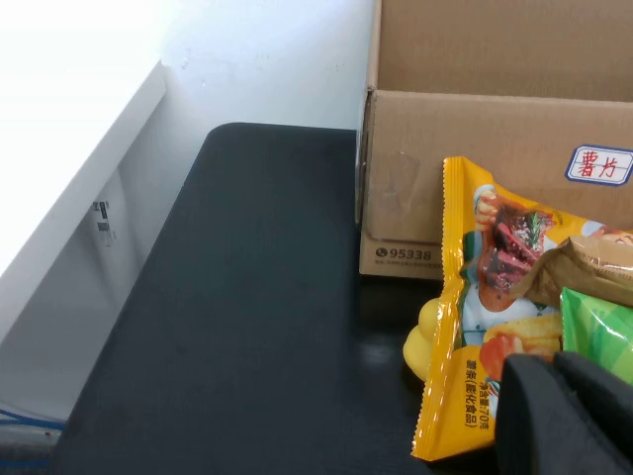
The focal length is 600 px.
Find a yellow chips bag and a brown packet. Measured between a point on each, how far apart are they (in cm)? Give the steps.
Yellow chips bag: pixel (497, 232), depth ≈ 33.0 cm
Brown packet: pixel (594, 266), depth ≈ 27.1 cm
Gap in the image plane ≈ 3.0 cm
Depth gap = 33.0 − 27.1 = 5.9 cm
Total distance = √(gap in the image plane² + depth gap²) = √(3.0² + 5.9²) = 6.6 cm
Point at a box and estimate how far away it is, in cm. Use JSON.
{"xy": [506, 84], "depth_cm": 55.9}
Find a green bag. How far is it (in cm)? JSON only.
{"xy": [596, 326], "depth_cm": 26.2}
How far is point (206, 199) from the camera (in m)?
0.526
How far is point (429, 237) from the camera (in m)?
0.412
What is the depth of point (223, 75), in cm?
59.3
